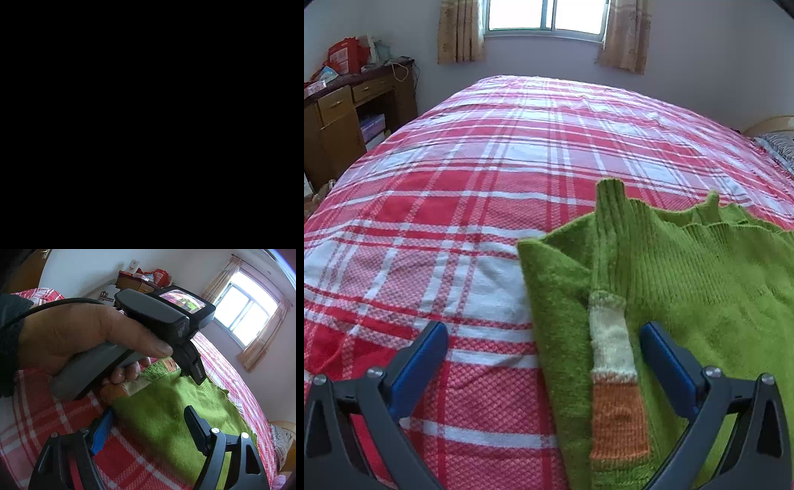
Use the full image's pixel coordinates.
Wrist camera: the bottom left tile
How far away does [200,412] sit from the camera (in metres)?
0.157

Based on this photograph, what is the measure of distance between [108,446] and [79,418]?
0.122ft

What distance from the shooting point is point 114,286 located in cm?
121.2

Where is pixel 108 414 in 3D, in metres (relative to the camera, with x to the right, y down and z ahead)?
(-0.036, 0.034, 0.093)

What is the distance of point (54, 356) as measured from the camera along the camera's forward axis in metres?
0.062

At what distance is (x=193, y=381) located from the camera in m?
0.212

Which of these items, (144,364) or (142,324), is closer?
(142,324)

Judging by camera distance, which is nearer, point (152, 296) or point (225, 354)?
point (152, 296)

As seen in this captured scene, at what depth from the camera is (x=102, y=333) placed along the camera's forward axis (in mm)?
73

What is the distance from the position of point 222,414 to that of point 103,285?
194.9 cm

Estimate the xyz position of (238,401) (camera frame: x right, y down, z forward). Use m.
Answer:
(0.357, 0.101, 0.340)

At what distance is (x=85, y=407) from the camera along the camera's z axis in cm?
9.7

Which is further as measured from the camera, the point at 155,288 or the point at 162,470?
the point at 155,288

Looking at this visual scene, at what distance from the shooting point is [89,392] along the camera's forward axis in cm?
10.9

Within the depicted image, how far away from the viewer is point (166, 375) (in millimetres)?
161

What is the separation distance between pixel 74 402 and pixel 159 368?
0.118m

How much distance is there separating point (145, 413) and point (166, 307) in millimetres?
93

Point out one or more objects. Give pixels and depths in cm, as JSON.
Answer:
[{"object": "cuff", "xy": [129, 387], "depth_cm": 11.8}]
